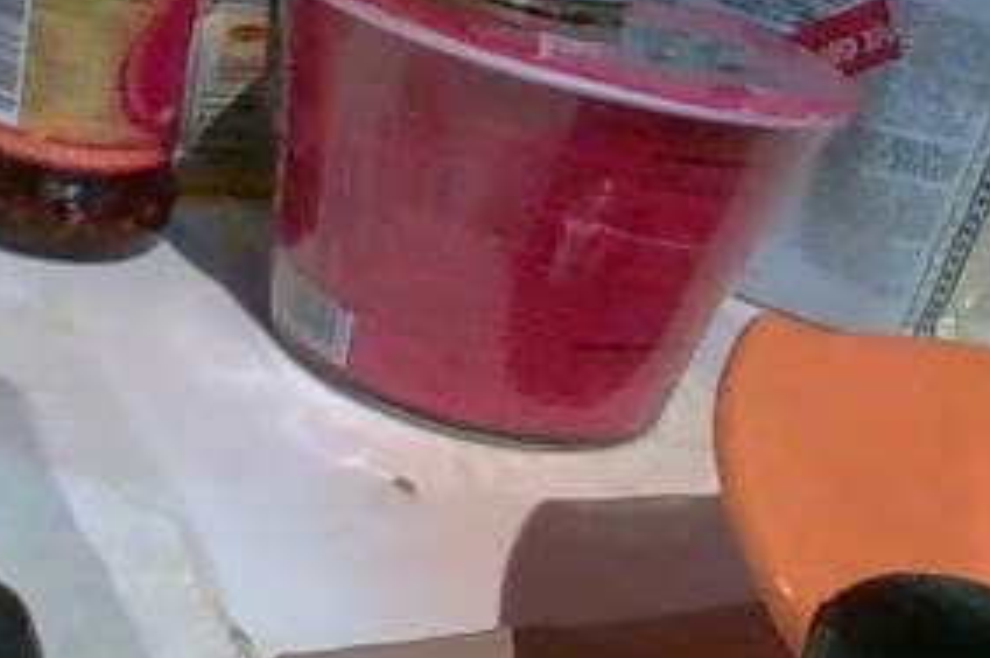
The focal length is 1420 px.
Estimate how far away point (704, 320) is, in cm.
33.0
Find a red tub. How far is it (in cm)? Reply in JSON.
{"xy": [526, 204], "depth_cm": 28.9}
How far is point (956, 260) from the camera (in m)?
0.412
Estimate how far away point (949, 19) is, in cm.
37.4
